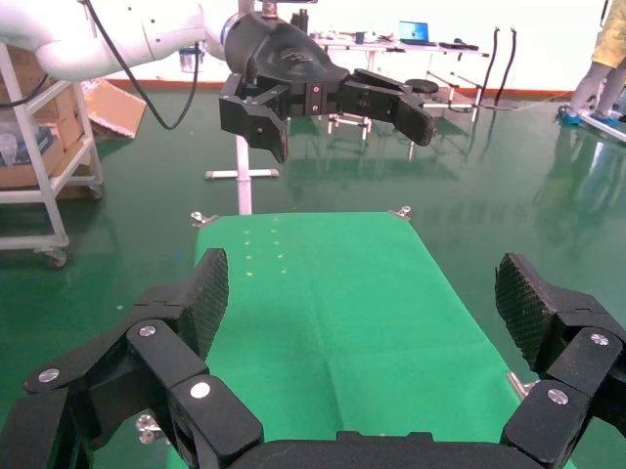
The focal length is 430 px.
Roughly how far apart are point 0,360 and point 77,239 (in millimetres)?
761

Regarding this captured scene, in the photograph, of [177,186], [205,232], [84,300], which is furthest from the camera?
[177,186]

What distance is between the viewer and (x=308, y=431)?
646mm

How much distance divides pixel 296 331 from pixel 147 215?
1775 mm

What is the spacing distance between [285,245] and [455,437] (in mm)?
606

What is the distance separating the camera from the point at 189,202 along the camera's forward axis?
2.485m

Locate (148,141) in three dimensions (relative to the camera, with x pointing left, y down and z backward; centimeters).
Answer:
(124.0, -70.5, -329.5)

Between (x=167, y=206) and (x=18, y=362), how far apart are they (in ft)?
3.701

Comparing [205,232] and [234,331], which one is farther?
[205,232]

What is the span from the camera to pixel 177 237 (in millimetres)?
2170

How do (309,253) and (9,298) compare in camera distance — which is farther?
(9,298)

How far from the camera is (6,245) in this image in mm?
1881

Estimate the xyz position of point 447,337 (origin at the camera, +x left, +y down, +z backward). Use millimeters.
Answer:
(-262, 201, -815)

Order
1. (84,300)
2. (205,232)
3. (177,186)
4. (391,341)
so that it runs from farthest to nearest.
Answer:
(177,186)
(84,300)
(205,232)
(391,341)

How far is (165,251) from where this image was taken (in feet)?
6.790

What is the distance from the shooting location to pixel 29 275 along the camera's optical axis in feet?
6.242

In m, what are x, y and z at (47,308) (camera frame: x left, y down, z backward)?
(1.043, 0.291, -1.726)

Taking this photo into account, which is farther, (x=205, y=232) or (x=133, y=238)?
(x=133, y=238)

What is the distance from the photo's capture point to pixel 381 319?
2.812 feet

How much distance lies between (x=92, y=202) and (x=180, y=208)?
507 millimetres

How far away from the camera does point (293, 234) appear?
44.67 inches

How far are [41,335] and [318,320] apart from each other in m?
1.268

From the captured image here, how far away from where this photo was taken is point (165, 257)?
2.028 meters
